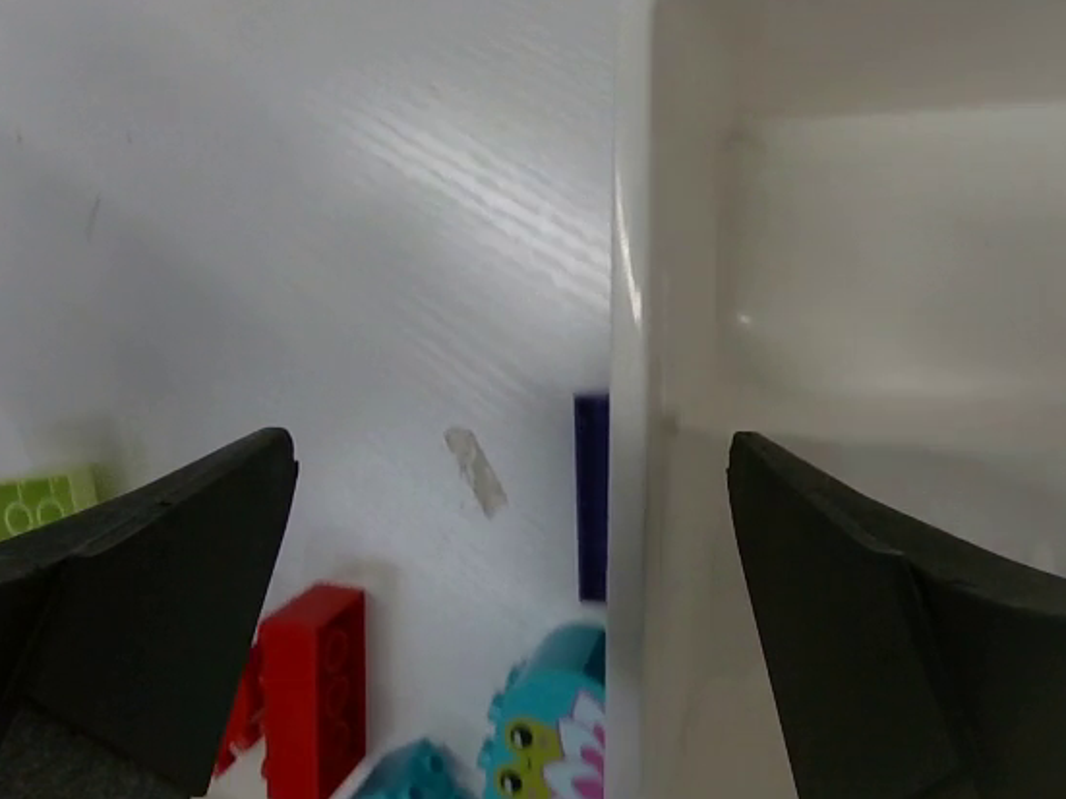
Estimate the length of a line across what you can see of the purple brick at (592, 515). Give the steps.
Physical size ≈ 6.4 cm
Opposite edges: (592, 393), (592, 600)
Apparent size = 600 − 393 = 207 px
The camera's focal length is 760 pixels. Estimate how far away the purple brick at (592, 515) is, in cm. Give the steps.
Depth = focal length × physical size / apparent size = 760 × 6.4 / 207 = 23.5 cm
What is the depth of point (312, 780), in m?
0.238
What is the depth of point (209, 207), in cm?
26.5
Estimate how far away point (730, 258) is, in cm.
21.5
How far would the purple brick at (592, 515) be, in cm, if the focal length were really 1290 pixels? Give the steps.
Depth = focal length × physical size / apparent size = 1290 × 6.4 / 207 = 39.9 cm
